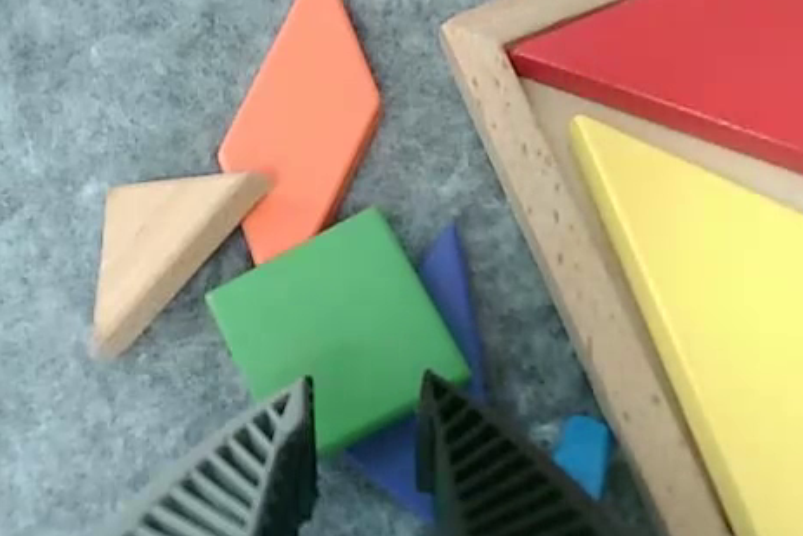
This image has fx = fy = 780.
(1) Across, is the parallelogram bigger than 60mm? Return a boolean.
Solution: false
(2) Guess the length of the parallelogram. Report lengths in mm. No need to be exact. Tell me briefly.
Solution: around 50mm
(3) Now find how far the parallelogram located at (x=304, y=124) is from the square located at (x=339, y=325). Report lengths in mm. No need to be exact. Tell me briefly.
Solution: Around 45mm, point to point.
